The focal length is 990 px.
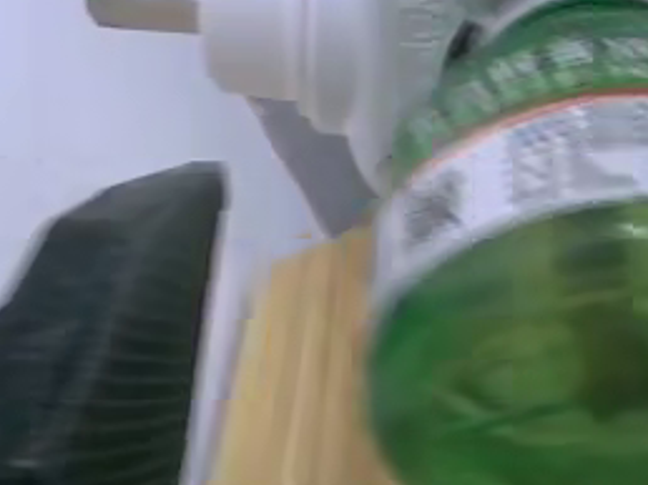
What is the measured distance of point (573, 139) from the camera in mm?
74

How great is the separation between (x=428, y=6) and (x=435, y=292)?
0.129 ft

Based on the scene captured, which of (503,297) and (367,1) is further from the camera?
(367,1)

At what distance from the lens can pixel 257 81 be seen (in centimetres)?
11.8

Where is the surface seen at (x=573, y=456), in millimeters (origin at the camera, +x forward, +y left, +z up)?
(83, -21, -18)

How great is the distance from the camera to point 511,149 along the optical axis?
0.08m

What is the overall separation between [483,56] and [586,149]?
22 mm

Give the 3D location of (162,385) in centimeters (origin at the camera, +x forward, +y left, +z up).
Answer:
(7.8, 1.2, -1.0)

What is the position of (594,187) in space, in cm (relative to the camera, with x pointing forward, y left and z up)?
(7.0, -1.9, 0.4)

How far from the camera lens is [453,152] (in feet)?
0.27

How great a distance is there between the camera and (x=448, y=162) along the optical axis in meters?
0.08

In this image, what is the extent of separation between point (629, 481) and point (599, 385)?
0.01 meters

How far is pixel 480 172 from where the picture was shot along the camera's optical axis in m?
0.08

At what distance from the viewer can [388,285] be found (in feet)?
0.26

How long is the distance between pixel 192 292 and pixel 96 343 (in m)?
0.02

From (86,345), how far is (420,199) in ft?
0.09

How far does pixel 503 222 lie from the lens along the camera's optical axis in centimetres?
7.2

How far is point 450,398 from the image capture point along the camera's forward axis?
8.2cm
